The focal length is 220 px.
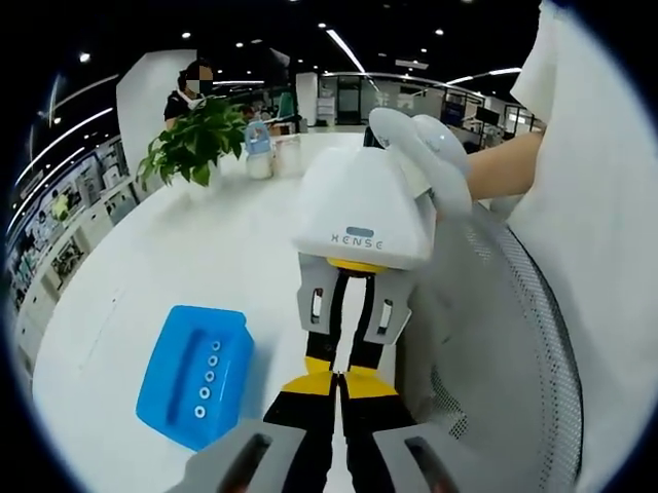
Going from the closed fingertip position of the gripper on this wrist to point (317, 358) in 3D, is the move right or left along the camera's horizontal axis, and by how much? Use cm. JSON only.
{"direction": "left", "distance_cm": 2.2}

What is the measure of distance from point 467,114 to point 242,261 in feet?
16.61

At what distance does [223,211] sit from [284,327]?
0.42 meters

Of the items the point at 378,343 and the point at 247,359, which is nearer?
the point at 378,343

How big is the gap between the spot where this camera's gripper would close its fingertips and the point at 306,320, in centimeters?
5.2

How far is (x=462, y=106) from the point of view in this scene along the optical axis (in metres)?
3.20

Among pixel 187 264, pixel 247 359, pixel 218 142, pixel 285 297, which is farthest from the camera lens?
pixel 218 142

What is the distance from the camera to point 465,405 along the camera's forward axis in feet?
0.58

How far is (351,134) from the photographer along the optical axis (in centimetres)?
131.8

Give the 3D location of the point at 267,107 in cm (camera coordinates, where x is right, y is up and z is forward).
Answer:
(-169.3, 365.5, 380.4)

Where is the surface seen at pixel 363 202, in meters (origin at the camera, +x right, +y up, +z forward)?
(0.008, 0.023, 0.075)

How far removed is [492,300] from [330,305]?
183 millimetres

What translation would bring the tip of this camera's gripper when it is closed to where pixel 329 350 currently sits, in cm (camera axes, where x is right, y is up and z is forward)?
(-1.2, -0.6, 4.0)

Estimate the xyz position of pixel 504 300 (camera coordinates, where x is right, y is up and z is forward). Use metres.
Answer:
(0.175, -0.037, 0.184)

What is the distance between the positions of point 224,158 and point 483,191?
129.3 centimetres

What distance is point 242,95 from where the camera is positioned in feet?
11.36

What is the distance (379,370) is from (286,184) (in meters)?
0.59

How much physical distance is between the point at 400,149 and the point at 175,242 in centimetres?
56.4

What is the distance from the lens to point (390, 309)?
144 mm

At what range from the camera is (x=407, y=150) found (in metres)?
0.07

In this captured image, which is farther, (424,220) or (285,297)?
(285,297)

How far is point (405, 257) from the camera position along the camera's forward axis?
0.244 ft

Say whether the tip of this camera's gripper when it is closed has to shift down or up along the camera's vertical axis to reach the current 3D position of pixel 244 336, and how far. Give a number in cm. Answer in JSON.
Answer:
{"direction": "down", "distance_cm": 2.5}

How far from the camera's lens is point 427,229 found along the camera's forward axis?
0.255 feet

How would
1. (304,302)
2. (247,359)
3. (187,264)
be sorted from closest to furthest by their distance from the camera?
(304,302) → (247,359) → (187,264)

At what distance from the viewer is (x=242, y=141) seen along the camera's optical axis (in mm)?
563

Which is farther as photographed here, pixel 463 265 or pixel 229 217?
pixel 229 217
